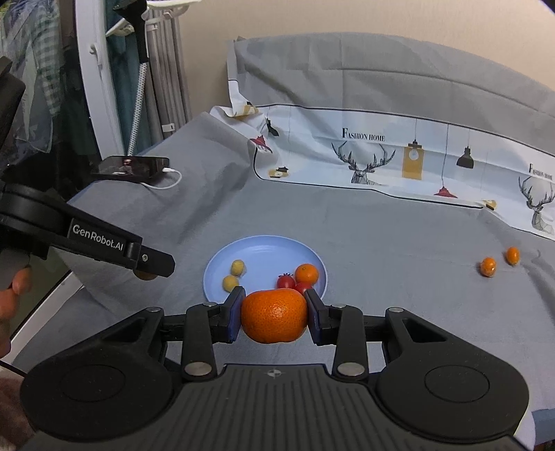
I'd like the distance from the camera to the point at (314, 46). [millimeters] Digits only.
608

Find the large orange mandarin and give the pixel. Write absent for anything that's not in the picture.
(274, 315)

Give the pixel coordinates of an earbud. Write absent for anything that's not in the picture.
absent

